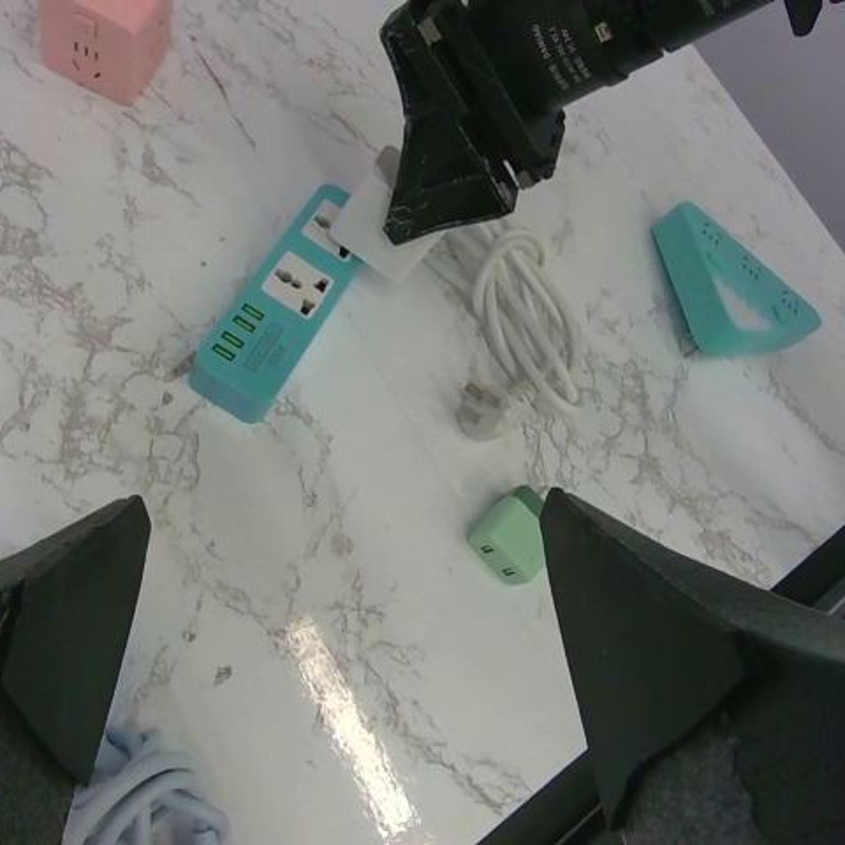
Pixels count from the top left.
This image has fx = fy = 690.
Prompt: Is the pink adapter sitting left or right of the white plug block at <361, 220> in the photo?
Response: left

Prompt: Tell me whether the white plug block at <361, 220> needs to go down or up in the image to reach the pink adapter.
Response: up

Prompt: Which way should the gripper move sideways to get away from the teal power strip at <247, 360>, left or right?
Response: right

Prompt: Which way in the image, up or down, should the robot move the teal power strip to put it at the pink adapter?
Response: up

